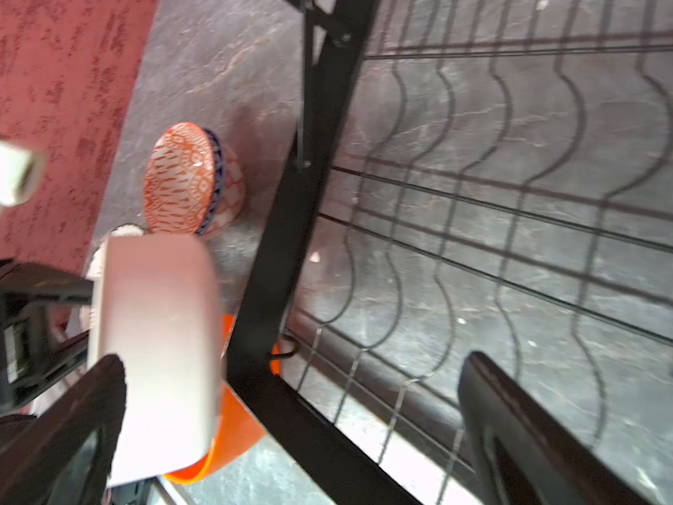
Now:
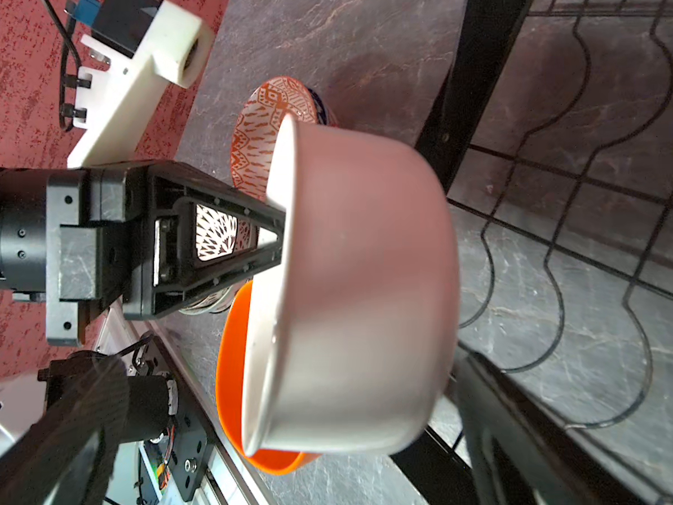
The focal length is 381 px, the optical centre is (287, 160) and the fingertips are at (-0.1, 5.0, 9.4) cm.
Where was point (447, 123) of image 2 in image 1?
[305, 153]
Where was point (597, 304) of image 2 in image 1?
[429, 282]
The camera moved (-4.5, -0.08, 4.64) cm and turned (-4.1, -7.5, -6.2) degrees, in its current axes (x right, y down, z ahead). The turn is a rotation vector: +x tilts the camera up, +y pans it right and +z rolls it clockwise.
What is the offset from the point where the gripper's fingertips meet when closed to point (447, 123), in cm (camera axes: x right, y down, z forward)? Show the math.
Same point in image 1: (305, 153)
Lens distortion: small
Corrected for the turn = (305, 153) rotated by (4.1, 7.5, 6.2) degrees = (358, 130)
Shift in x = 358 − 447 = -89 px
Pixels from centre = 358 − 287 = 71 px
Depth = (focal length × move right − pixels from centre × move ahead) / shift = (381 × (-4.5) − 71 × 4.64) / (-89) = (-1714.5 − 329.44) / (-89) = -2043.94 / (-89) = 23.0 cm
Right of the camera = (x − centre x) × depth / focal length = (447 − 287) × 23.0 / 381 = 9.7 cm
Down from the camera = (y − centre y) × depth / focal length = (123 − 160) × 23.0 / 381 = -2.2 cm
From the fingertips = (right, down, depth) − fingertips = (9.7, -2.2, 23.0) − (-0.1, 5.0, 9.4) = (9.8, -7.2, 13.6) cm
Between the fingers? no
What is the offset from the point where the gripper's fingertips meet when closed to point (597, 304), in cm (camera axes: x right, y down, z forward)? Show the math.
Same point in image 1: (429, 282)
Lens distortion: small
Corrected for the turn = (429, 282) rotated by (4.1, 7.5, 6.2) degrees = (472, 276)
Shift in x = 472 − 597 = -125 px
Pixels from centre = 472 − 287 = 185 px
Depth = (focal length × move right − pixels from centre × move ahead) / shift = (381 × (-4.5) − 185 × 4.64) / (-125) = (-1714.5 − 858.4) / (-125) = -2572.9 / (-125) = 20.6 cm
Right of the camera ≈ 16.9 cm
Down from the camera ≈ 7.4 cm
From the fingertips = (right, down, depth) − fingertips = (16.9, 7.4, 20.6) − (-0.1, 5.0, 9.4) = (17.0, 2.4, 11.2) cm
Between the fingers? no
